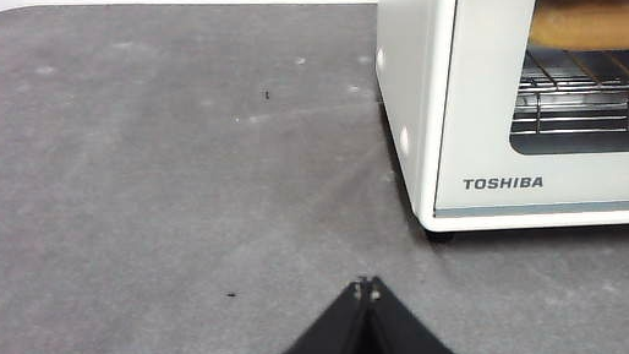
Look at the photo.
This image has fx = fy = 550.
**Question:** Determine whether the cream-white boxy oven is within 0.2 metres of the end-effector fingertips.
Options: No | Yes
**Answer:** Yes

